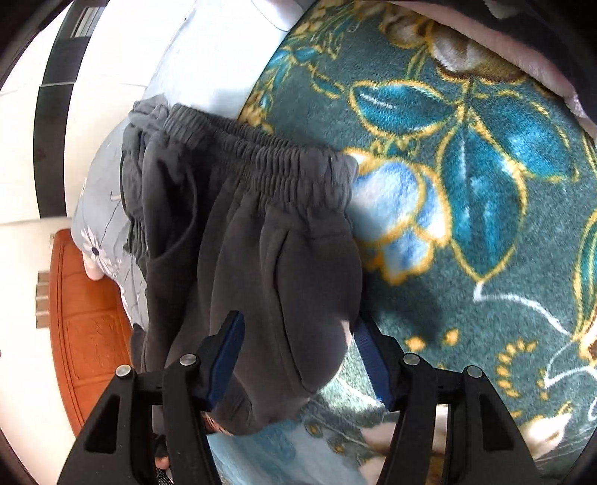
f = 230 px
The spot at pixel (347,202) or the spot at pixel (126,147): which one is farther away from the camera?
spot at pixel (126,147)
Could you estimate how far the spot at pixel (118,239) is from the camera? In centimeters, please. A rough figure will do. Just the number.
64
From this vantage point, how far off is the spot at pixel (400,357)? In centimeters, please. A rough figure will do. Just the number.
8
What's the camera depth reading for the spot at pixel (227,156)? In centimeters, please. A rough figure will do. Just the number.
16
